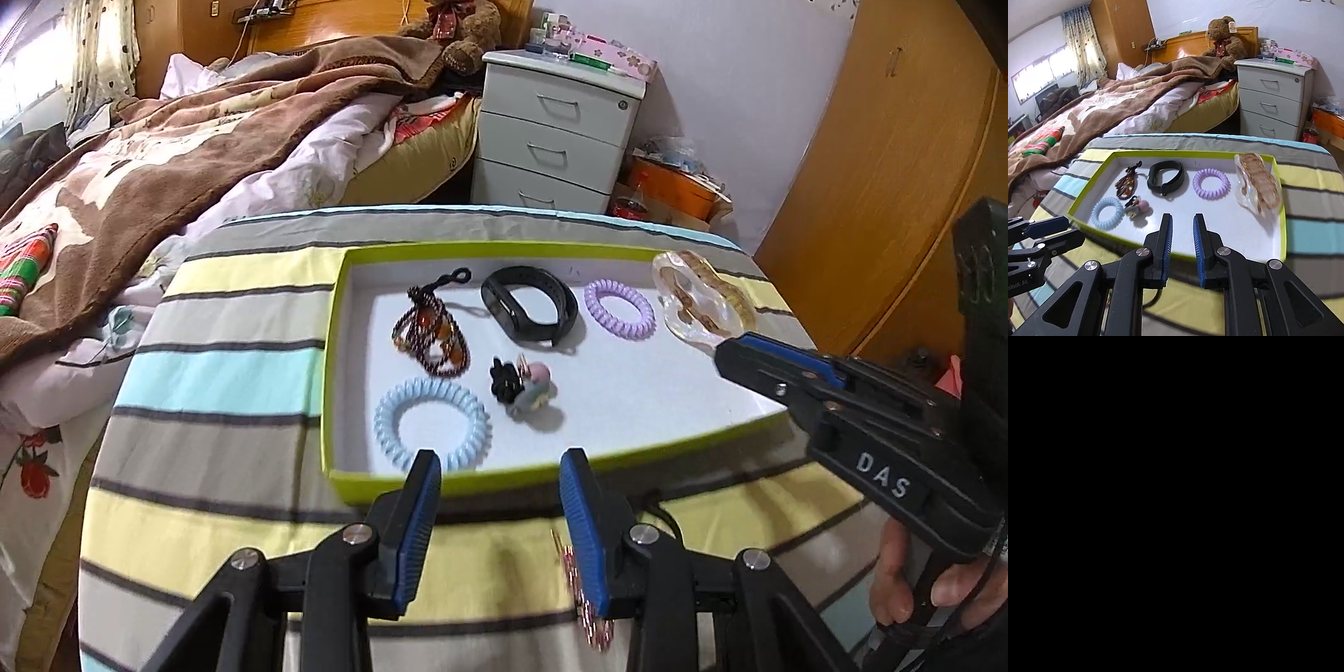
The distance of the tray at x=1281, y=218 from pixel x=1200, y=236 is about 11 cm.
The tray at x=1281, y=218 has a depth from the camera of 15 cm.
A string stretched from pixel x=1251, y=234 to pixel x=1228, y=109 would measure 87 cm.
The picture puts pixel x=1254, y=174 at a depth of 17 cm.
